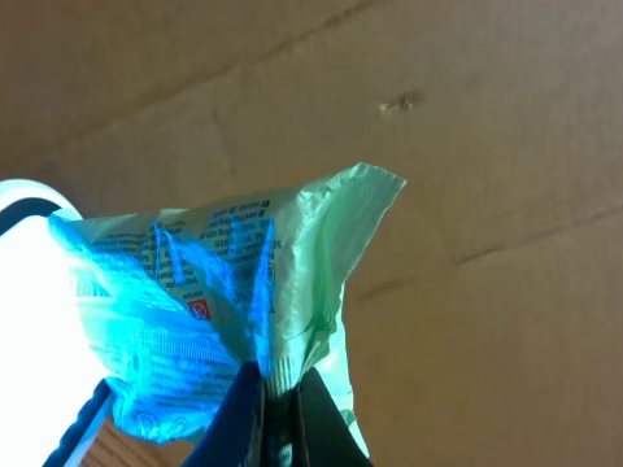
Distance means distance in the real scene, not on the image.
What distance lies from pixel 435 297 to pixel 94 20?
0.738 feet

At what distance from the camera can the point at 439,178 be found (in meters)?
0.220

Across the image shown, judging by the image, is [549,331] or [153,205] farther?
[549,331]

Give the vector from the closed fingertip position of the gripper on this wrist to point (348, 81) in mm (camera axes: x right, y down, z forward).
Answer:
(23, -106, 102)

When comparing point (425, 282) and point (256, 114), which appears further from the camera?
point (425, 282)

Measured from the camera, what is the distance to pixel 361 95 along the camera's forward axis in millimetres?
200

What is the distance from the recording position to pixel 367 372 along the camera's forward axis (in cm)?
26.9

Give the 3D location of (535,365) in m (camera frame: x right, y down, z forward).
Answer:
(0.143, 0.085, 0.278)

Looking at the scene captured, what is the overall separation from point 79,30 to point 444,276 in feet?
0.729

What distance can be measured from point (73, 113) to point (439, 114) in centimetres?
17.5

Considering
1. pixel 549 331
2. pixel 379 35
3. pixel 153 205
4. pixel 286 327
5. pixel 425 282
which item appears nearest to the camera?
pixel 286 327

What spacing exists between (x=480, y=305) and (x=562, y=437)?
14.0 centimetres

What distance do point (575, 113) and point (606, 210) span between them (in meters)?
0.060

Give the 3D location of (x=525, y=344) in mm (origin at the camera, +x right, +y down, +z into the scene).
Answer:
(133, 69, 270)

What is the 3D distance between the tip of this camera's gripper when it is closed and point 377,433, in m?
0.229

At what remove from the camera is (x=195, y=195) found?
0.213m

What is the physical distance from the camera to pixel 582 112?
0.212m

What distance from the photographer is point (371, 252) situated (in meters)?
0.234

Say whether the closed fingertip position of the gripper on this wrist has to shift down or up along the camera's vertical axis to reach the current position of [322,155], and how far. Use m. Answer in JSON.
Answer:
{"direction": "up", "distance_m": 0.074}

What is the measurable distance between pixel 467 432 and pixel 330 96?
24.7 centimetres

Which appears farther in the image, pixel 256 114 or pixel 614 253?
pixel 614 253

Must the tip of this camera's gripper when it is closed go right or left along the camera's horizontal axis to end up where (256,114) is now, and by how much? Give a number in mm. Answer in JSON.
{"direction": "left", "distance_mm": 20}

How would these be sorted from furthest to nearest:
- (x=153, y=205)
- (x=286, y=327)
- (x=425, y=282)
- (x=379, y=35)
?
(x=425, y=282), (x=153, y=205), (x=379, y=35), (x=286, y=327)

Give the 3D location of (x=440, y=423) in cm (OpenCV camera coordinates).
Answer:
(8.8, 13.0, 29.3)

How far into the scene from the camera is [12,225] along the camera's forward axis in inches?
4.86

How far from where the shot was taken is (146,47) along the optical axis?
18.4 cm

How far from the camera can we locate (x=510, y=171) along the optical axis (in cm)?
22.2
